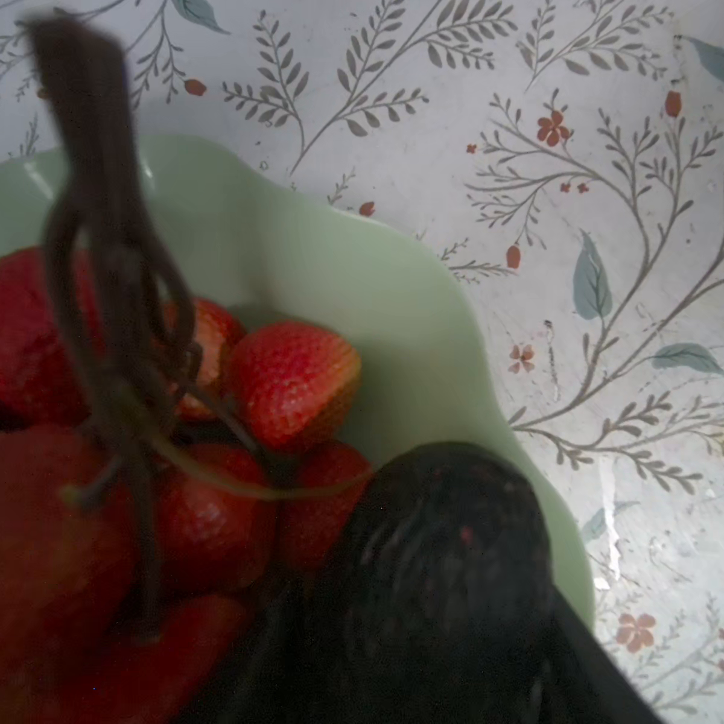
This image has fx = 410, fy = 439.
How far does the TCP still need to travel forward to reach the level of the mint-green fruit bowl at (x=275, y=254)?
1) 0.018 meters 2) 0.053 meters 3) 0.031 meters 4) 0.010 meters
2

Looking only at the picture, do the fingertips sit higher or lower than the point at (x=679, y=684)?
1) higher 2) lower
1

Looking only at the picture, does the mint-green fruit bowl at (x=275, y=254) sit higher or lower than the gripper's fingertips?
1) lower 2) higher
2

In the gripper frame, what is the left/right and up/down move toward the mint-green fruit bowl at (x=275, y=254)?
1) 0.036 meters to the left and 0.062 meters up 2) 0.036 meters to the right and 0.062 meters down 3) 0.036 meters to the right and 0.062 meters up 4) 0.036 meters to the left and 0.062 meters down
1

